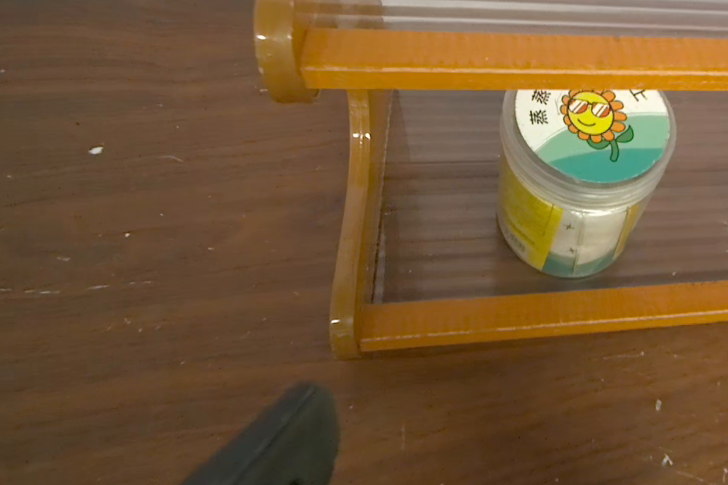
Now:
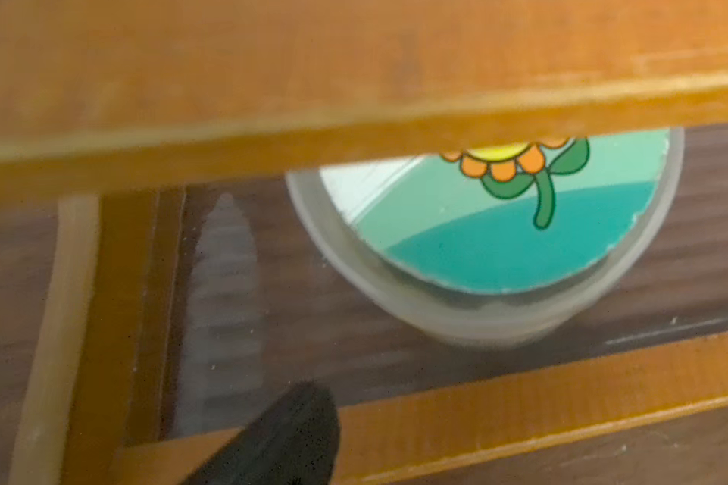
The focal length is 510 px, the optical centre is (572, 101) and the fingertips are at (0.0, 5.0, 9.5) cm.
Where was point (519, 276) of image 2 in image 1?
[603, 177]
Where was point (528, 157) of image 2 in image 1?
[607, 134]
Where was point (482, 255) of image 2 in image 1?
[588, 168]
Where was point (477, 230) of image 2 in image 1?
[585, 159]
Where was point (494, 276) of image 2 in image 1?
[593, 176]
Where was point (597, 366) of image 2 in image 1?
[627, 290]
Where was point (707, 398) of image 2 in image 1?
[694, 310]
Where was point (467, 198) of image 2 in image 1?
[580, 147]
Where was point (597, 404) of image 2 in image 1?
[628, 308]
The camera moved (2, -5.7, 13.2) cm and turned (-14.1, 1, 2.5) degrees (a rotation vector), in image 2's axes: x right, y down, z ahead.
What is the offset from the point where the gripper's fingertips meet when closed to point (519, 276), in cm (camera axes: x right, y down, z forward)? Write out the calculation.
In image 1: (603, 177)
Lens distortion: small
With the camera's turn undone = (603, 177) rotated by (14.1, -1, -2.5) degrees = (594, 50)
Disparity in y = 50 - 276 = -226 px
Pixels from centre = 50 - 101 = -51 px
Depth = (focal length * move down - pixels from centre * move ahead) / disparity = (510 * (-5.7) - (-51) * 13.2) / (-226) = (-2907 - (-673.2)) / (-226) = -2233.8 / (-226) = 9.9 cm
Right of the camera ~ -1.0 cm
Down from the camera ~ 3.2 cm
From the fingertips = (right, down, depth) - fingertips = (-1.0, 3.2, 9.9) - (0.0, 5.0, 9.5) = (-1.0, -1.8, 0.4) cm
Between the fingers? maybe
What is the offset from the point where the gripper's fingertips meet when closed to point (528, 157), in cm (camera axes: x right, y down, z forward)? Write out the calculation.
In image 1: (607, 134)
Lens distortion: small
With the camera's turn undone = (607, 134) rotated by (14.1, -1, -2.5) degrees = (597, 6)
Disparity in y = 6 - 157 = -151 px
Pixels from centre = 6 - 101 = -95 px
Depth = (focal length * move down - pixels from centre * move ahead) / disparity = (510 * (-5.7) - (-95) * 13.2) / (-151) = (-2907 - (-1254)) / (-151) = -1653 / (-151) = 10.9 cm
Right of the camera = (x - centre x) * depth / focal length = (528 - 572) * 10.9 / 510 = -0.9 cm
Down from the camera = (y - centre y) * depth / focal length = (157 - 101) * 10.9 / 510 = 1.2 cm
From the fingertips = (right, down, depth) - fingertips = (-0.9, 1.2, 10.9) - (0.0, 5.0, 9.5) = (-0.9, -3.8, 1.4) cm
Between the fingers? no
